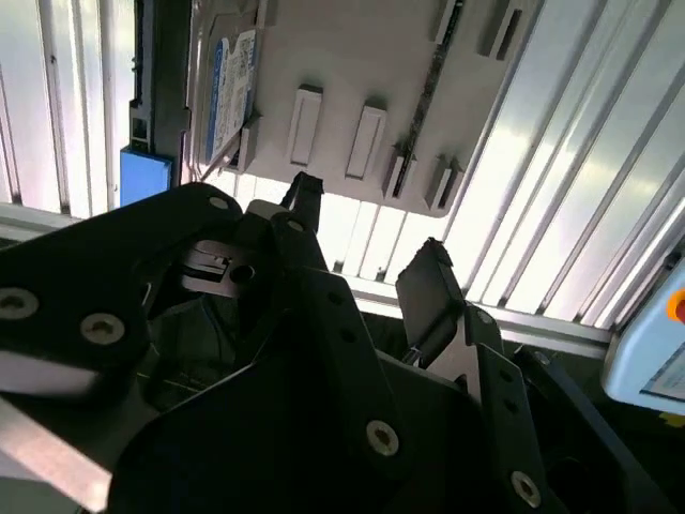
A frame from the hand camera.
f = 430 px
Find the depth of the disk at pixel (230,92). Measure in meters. 0.226 meters
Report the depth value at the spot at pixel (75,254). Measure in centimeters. 7.1 centimeters
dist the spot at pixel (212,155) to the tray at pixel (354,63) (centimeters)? 13.1 centimeters
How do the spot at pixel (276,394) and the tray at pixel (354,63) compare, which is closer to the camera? The spot at pixel (276,394)
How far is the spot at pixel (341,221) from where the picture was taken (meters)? 0.362 meters
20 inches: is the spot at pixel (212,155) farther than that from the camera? No
